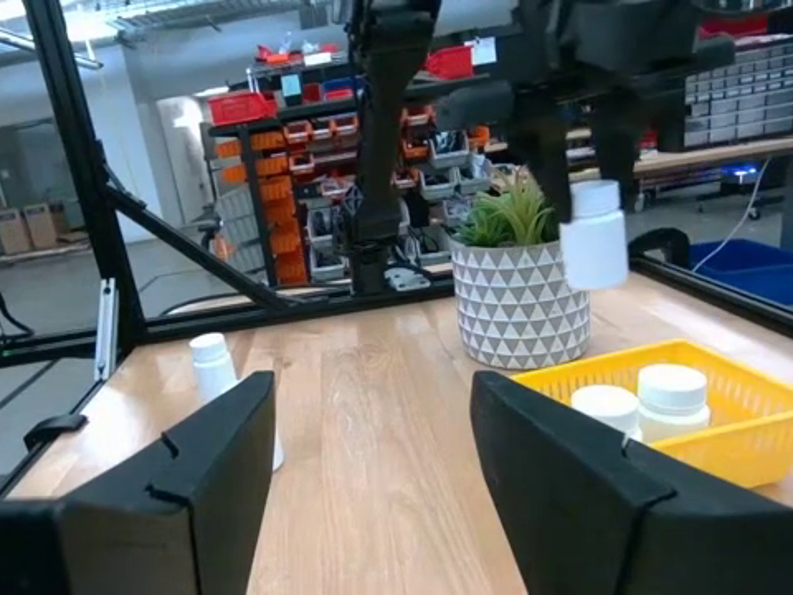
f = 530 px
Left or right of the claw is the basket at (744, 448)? right
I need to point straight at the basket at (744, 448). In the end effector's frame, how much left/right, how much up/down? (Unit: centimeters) right: 24 cm / down: 14 cm
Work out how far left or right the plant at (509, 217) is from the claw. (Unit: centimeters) right: 17 cm
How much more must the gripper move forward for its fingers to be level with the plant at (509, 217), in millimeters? 406 mm
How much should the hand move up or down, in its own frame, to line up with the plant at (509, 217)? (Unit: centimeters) down: 5 cm
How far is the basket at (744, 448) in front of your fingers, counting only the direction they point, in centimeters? 17 cm
